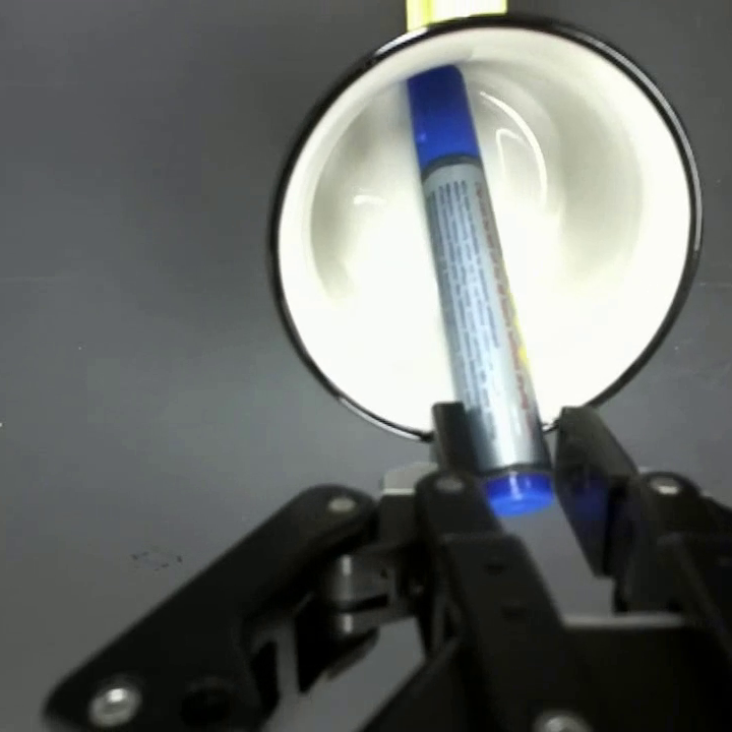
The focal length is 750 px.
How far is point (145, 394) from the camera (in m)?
0.274
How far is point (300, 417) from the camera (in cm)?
28.0
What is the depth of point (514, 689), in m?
0.074
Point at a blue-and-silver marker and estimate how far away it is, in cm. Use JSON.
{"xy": [477, 275], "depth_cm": 18.3}
